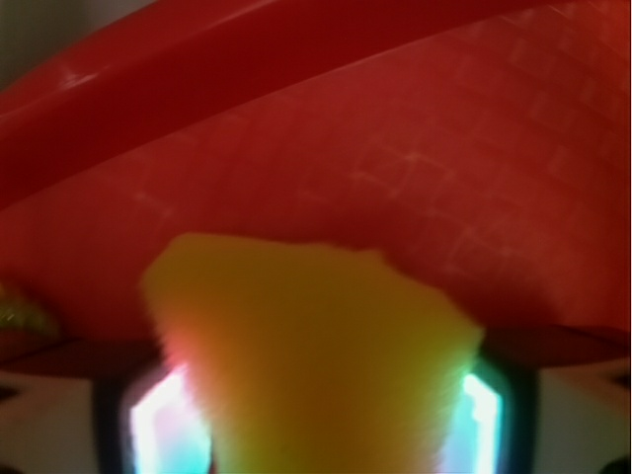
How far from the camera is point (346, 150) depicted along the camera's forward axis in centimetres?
6.8

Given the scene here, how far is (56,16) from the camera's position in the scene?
72 mm

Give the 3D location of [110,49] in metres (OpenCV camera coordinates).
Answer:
(-0.034, -0.035, 0.055)

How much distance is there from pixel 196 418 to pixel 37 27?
0.337ft

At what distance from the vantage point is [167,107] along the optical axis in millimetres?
66

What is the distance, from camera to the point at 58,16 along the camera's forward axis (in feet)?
0.237

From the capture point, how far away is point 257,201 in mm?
70

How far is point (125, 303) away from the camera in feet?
0.240

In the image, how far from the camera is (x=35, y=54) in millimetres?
73

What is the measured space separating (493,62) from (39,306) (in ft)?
0.384

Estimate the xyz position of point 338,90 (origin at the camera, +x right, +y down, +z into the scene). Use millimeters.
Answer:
(8, -32, 67)

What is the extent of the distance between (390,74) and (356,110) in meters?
0.010

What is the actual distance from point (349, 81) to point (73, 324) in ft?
0.275

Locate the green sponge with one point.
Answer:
(316, 337)

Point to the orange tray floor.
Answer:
(415, 168)

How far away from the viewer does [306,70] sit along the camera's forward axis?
0.067 meters
